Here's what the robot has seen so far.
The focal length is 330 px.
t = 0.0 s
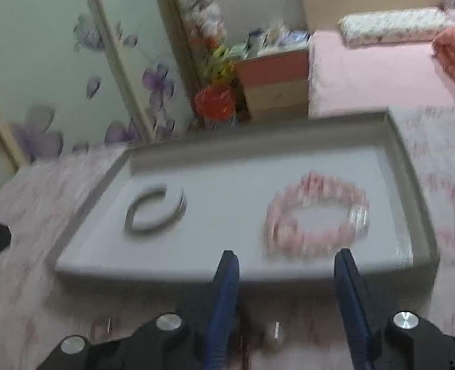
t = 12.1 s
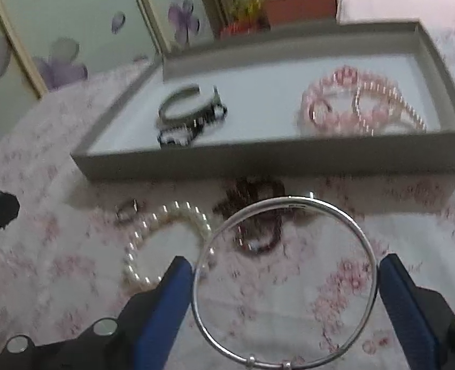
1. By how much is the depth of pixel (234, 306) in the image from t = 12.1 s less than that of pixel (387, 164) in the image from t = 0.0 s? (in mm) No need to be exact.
118 mm.
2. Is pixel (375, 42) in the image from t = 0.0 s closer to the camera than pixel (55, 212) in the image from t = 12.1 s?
No.
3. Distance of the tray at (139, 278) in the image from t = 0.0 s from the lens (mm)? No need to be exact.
223 mm.
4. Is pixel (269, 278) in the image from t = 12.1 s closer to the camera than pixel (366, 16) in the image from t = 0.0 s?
Yes.
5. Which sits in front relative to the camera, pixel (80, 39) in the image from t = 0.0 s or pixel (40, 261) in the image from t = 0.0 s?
Pixel (40, 261) in the image from t = 0.0 s.
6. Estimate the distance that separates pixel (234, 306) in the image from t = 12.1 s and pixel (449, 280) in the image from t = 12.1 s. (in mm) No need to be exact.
113 mm.
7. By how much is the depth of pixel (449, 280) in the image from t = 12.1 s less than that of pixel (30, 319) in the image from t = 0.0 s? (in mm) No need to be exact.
132 mm.
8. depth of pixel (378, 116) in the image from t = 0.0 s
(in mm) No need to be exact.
312 mm.
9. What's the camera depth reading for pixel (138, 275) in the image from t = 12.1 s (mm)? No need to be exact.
202 mm.
